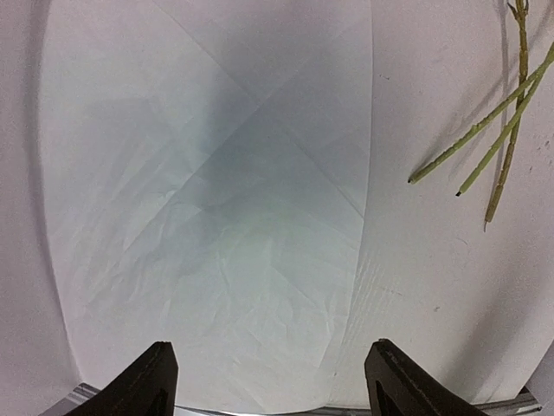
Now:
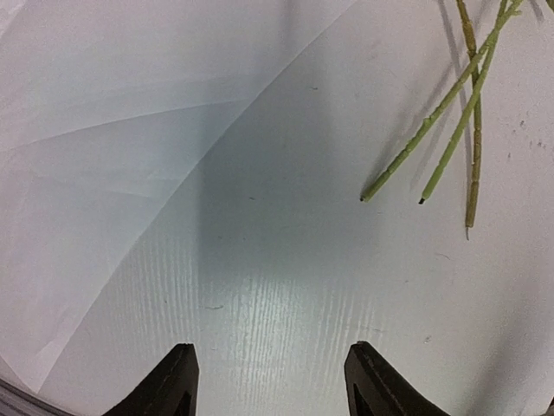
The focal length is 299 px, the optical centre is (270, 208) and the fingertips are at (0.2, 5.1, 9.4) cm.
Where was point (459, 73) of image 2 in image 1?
[507, 90]
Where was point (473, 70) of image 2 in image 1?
[520, 94]
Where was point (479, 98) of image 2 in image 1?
[519, 119]
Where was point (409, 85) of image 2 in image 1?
[464, 91]
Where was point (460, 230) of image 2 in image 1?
[480, 222]
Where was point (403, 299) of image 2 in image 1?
[425, 271]
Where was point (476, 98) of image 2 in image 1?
[517, 119]
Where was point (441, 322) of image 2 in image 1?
[451, 297]
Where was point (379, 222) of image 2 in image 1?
[419, 203]
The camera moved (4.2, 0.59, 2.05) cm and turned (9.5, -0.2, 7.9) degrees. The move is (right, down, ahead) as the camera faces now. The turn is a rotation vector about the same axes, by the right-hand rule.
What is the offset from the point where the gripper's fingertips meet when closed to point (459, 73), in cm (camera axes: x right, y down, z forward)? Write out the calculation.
Same point in image 1: (507, 90)
Lens distortion: too large to triangulate
Estimated depth ≈ 16.9 cm
Right of the camera ≈ 13.5 cm
Down from the camera ≈ -9.7 cm
From the fingertips = (right, down, depth) - fingertips = (13.5, -9.7, 16.9) - (0.2, 5.1, 9.4) = (13.3, -14.8, 7.5) cm
Between the fingers? no
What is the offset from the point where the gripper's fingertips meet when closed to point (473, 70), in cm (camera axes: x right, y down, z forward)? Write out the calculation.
Same point in image 1: (520, 94)
Lens distortion: too large to triangulate
Estimated depth ≈ 14.7 cm
Right of the camera ≈ 13.1 cm
Down from the camera ≈ -8.9 cm
From the fingertips = (right, down, depth) - fingertips = (13.1, -8.9, 14.7) - (0.2, 5.1, 9.4) = (12.9, -14.0, 5.3) cm
Between the fingers? no
